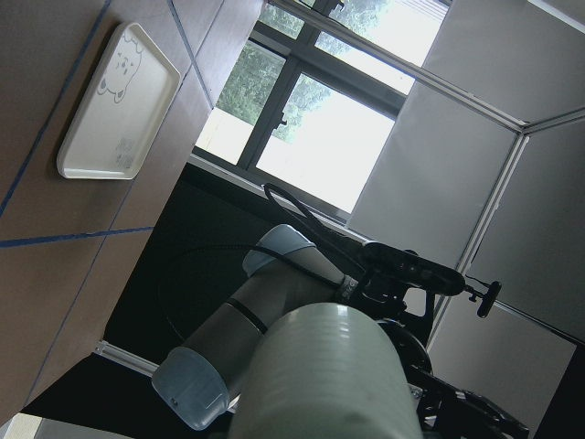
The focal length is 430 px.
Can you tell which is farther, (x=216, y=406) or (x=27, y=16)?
(x=27, y=16)

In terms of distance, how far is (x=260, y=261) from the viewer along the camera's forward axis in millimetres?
456

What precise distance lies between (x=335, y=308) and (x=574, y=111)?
1.272m

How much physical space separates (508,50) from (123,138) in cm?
256.8

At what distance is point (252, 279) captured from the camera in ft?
1.444

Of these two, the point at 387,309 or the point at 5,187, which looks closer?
the point at 387,309

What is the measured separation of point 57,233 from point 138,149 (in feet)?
0.780

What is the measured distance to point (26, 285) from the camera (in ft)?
2.034

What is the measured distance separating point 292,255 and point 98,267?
632 mm

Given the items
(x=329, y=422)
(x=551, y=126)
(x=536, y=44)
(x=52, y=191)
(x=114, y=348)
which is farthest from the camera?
(x=536, y=44)

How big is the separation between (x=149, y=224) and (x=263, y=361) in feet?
3.641

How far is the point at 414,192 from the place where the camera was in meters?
2.561

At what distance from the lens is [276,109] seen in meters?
2.703

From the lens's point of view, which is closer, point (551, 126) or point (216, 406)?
point (216, 406)

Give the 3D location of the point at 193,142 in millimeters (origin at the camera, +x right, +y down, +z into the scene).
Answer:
(-291, -234, 1244)

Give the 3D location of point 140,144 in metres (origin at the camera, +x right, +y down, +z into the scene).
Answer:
(-0.289, -0.146, 0.806)

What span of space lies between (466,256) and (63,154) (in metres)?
1.180

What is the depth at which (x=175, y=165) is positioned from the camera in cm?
115.7

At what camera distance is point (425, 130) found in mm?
2541

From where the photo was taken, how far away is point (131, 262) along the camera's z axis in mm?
1187

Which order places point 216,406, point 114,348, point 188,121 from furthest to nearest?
point 114,348 → point 188,121 → point 216,406

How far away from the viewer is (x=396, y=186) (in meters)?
2.558

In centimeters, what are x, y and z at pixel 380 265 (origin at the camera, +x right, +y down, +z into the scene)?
(7.6, 3.8, 36.7)
